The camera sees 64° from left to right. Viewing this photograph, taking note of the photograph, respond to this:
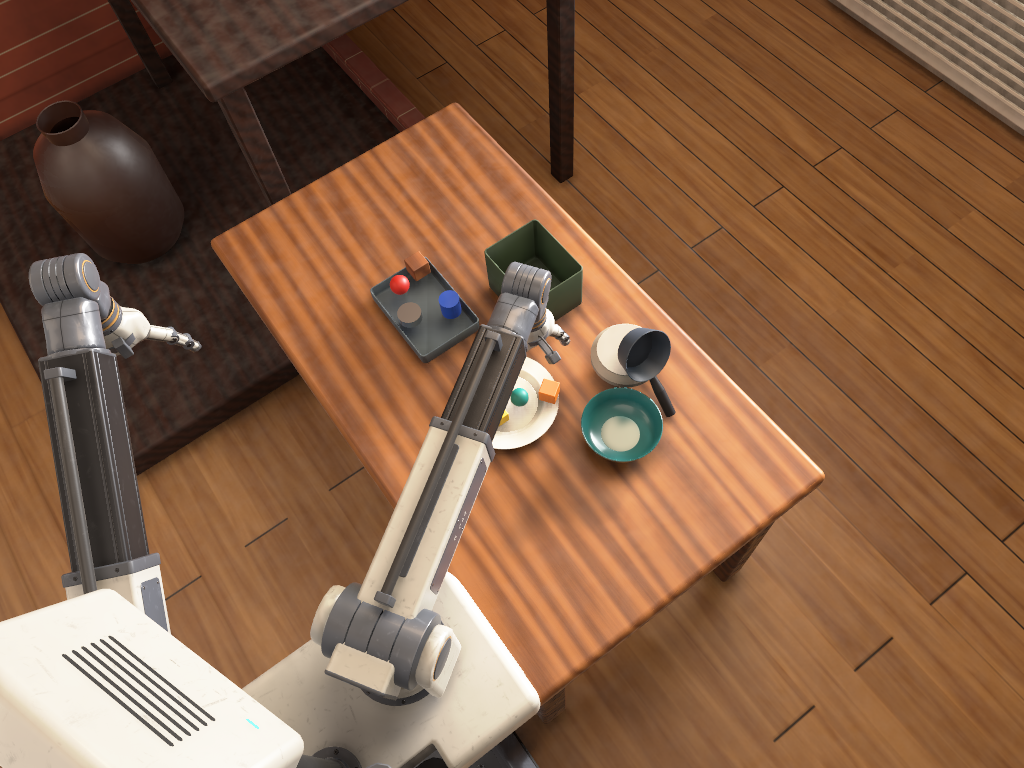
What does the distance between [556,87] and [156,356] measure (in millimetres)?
1484

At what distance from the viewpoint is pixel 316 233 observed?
195.2cm

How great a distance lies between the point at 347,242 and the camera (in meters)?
1.934

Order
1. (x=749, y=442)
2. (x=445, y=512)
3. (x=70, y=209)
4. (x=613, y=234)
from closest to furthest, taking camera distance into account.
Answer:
1. (x=445, y=512)
2. (x=749, y=442)
3. (x=70, y=209)
4. (x=613, y=234)

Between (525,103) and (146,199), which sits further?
(525,103)

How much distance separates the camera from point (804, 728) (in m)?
2.057

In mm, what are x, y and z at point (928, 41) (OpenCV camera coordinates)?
(1470, -1209, 2915)

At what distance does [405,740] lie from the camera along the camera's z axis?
116.1cm

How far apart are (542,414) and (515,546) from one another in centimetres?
27.6

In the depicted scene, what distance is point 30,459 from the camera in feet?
8.295

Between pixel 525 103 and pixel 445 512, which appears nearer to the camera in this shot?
pixel 445 512

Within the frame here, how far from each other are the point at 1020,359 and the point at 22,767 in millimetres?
2707

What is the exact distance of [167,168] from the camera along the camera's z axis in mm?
2910

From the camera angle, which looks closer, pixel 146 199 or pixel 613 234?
pixel 146 199

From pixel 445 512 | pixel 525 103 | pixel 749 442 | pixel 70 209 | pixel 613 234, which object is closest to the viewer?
pixel 445 512

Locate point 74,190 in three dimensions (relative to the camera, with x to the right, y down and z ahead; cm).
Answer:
(-126.1, -55.8, 238.1)

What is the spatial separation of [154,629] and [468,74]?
2.886 metres

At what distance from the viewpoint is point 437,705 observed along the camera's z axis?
118.0cm

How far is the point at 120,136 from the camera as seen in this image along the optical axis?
241.0 centimetres

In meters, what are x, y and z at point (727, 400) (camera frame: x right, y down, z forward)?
(0.441, 0.034, 1.690)

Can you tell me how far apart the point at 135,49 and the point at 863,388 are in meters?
2.749

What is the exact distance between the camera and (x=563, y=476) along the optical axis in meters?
1.635

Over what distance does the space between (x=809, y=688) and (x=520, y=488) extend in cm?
104.3
